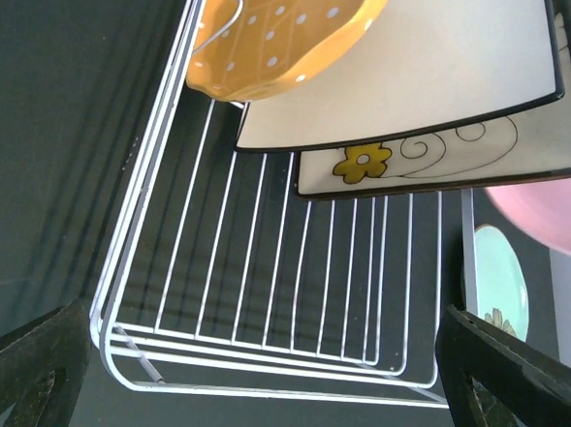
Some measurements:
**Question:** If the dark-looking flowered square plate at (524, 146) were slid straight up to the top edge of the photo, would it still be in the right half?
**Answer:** yes

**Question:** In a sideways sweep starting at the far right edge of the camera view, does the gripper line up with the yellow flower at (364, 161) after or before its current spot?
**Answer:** before

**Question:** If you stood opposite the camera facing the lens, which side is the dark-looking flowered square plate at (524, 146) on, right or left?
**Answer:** left

